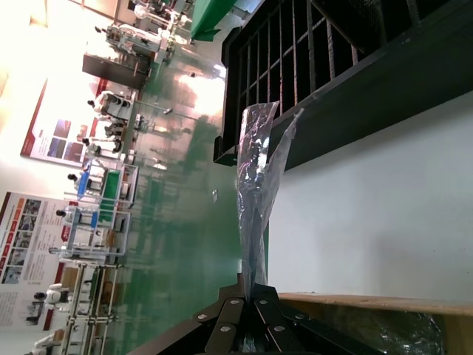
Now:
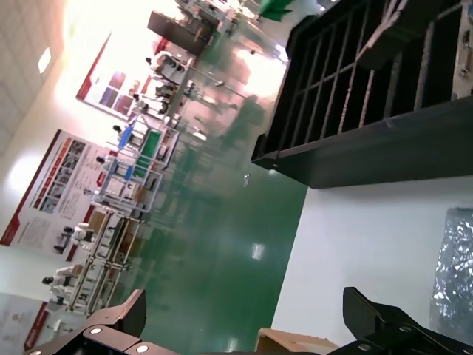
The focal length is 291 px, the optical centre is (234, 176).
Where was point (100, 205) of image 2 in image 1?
[70, 260]
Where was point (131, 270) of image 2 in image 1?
[118, 320]
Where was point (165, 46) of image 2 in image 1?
[105, 86]
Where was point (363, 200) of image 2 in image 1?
[317, 171]
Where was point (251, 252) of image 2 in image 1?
[236, 266]
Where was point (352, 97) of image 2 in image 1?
[284, 85]
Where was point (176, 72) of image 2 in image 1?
[122, 108]
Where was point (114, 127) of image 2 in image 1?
[68, 176]
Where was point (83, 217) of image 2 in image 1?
[53, 277]
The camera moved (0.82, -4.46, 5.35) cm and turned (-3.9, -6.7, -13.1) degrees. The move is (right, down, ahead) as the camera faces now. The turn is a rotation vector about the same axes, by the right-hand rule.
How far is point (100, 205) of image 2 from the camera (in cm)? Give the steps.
Match in image 1: (70, 260)
Lens distortion: small
Without the rotation = (70, 260) rotated by (3.9, 6.7, 13.1) degrees = (102, 202)
Parallax in y = 202 - 205 = -3 px, too small to triangulate
Depth by eye ≈ 623.9 cm
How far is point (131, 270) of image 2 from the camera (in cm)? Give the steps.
Match in image 1: (118, 320)
Lens distortion: small
Without the rotation = (118, 320) rotated by (3.9, 6.7, 13.1) degrees = (133, 267)
Parallax in y = 267 - 270 = -3 px, too small to triangulate
Depth by eye ≈ 601.1 cm
